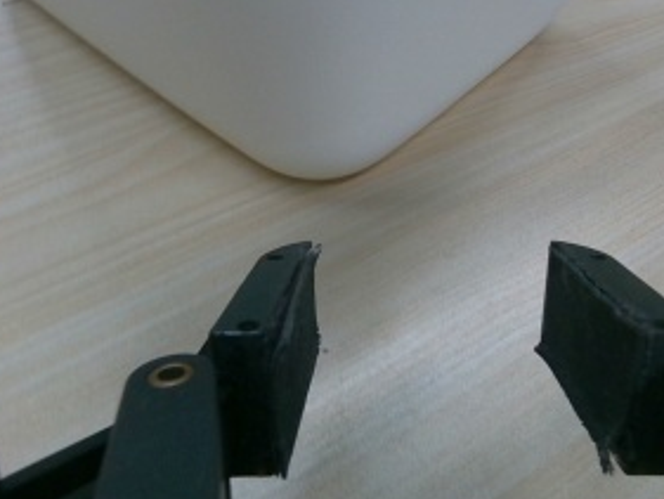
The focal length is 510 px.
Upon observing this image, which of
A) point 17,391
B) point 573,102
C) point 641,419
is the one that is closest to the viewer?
point 641,419

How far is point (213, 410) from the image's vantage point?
2.49 inches

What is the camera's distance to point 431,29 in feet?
0.496

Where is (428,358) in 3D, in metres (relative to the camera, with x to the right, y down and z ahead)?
(0.027, 0.030, 0.142)

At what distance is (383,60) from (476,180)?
5.8cm

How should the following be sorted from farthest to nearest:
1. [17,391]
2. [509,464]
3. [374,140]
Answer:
[374,140] → [17,391] → [509,464]

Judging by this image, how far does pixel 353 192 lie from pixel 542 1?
0.115m

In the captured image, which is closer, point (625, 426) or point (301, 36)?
point (625, 426)

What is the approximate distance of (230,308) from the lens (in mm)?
80

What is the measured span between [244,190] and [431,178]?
6.5 cm

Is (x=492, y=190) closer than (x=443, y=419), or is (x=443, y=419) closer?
(x=443, y=419)

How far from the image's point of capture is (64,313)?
15.8cm

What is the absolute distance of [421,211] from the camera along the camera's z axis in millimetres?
171

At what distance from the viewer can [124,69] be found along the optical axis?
22.3 centimetres

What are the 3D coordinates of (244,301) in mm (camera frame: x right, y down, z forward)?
(-13, 8, 82)

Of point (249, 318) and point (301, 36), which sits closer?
point (249, 318)

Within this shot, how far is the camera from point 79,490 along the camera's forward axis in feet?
0.212

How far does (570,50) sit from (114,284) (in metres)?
0.207

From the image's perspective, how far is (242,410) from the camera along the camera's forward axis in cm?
7.4

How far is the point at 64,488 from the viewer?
65 mm

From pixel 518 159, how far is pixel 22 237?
0.556ft

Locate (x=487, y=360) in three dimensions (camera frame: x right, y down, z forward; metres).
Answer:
(0.044, 0.031, 0.140)

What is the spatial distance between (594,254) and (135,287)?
0.129 meters
